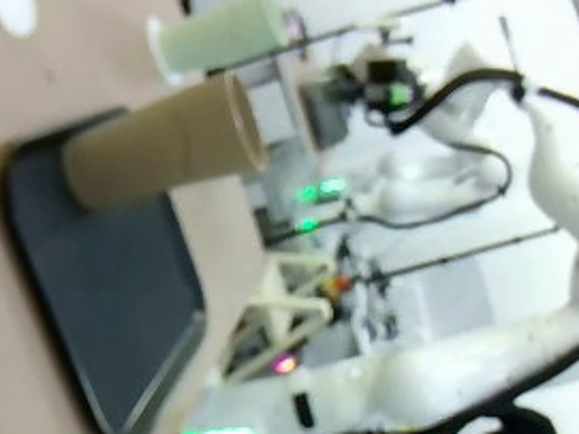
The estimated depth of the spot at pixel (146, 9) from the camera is 1.04 m.
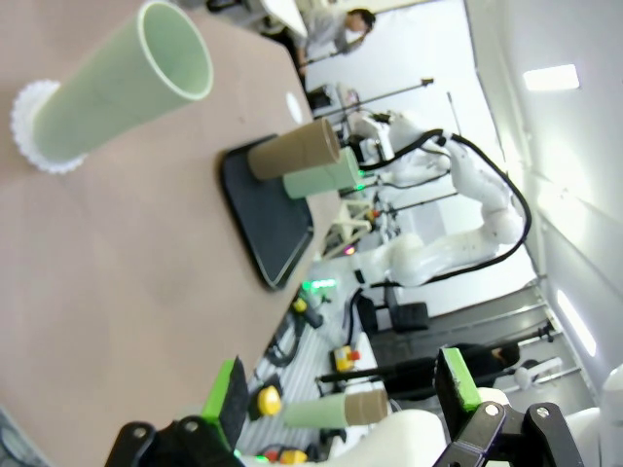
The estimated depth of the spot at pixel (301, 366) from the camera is 0.98 m.
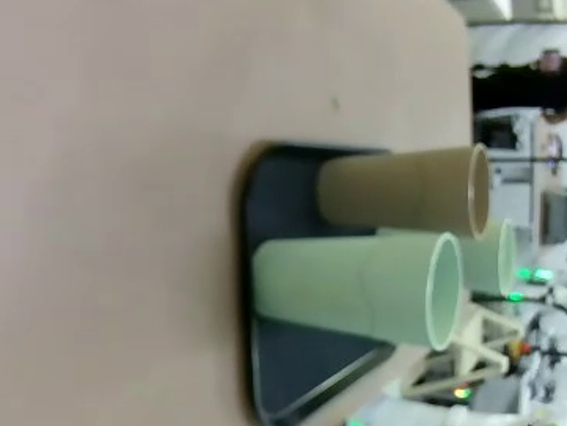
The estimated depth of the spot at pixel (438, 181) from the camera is 0.48 m.
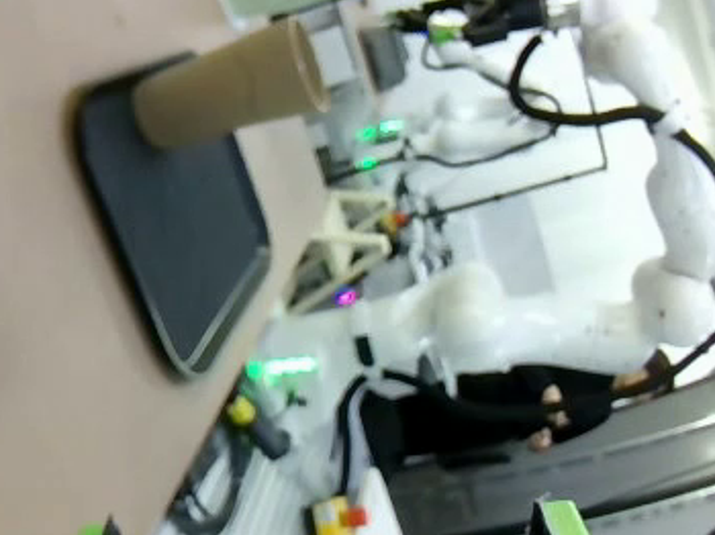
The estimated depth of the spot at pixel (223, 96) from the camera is 0.60 m.
